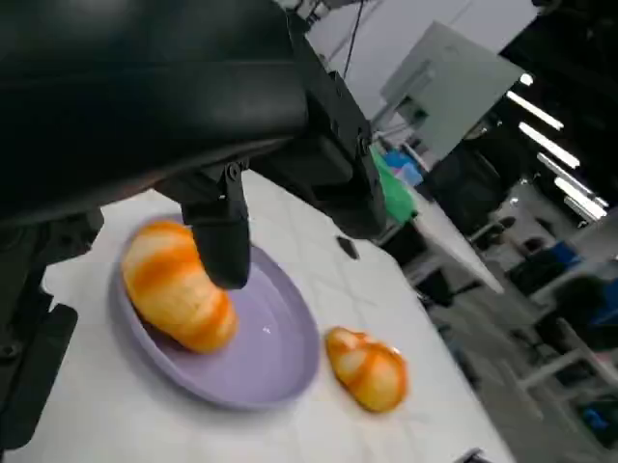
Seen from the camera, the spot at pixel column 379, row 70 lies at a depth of 211 centimeters.
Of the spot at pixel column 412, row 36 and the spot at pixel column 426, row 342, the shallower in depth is the spot at pixel column 426, row 342.
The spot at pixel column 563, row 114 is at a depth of 518 centimeters.
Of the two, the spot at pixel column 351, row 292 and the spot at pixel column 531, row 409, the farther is the spot at pixel column 531, row 409.
